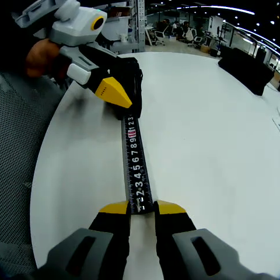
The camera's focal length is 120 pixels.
- distance from camera to pixel column 161, row 47? No need to be exact.
- 118 inches
- is the blade at pixel column 135, row 168 further away than 9 inches from cam
Return a boolean.
- False
- How far away does pixel column 52, row 171 sit from the point where this was shot? No need to be exact.
- 6 inches
- When you look at this photo, can you tell me which of the two, pixel column 142, row 161 or pixel column 132, row 203, is positioned farther away from the camera that took it?
- Pixel column 142, row 161
- Which sits further from the lens, pixel column 145, row 201 or pixel column 149, row 174?
- Pixel column 149, row 174
- Any idea how far the blade at pixel column 135, row 168 is from pixel column 52, row 171? No need to be exact.
- 5 inches
- Need depth of pixel column 53, row 98 from the camera. No need to be exact.
- 10 inches
- Next, the distance between pixel column 161, row 47 and pixel column 53, row 98. No need to be exact.
- 157 inches
